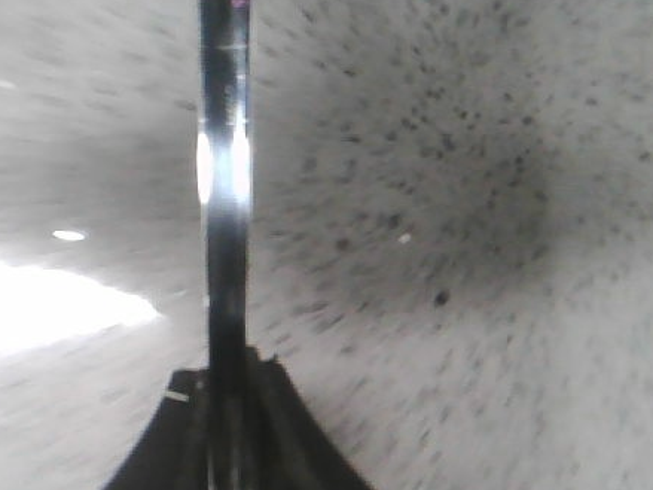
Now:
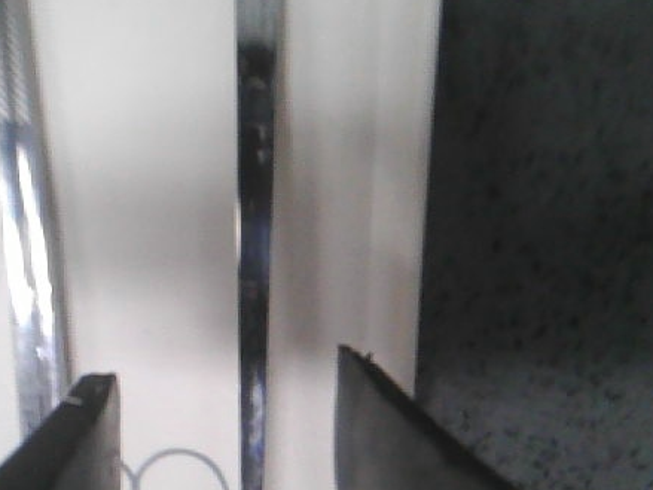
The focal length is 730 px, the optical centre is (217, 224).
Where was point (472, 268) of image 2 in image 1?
out of view
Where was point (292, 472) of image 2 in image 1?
out of view
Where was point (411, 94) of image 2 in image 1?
out of view
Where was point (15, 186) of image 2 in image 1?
out of view
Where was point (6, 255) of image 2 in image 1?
out of view
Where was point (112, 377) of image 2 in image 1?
on the gripper
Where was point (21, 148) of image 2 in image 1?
out of view
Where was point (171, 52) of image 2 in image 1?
out of view
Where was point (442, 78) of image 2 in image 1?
out of view
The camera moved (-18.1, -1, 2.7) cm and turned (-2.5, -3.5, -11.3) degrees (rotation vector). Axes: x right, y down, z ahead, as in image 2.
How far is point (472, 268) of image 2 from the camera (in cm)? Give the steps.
Same point in image 1: out of view, so can't triangulate
Depth ≈ 15.9 cm
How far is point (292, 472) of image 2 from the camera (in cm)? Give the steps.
Same point in image 1: out of view, so can't triangulate
Depth ≈ 17.2 cm
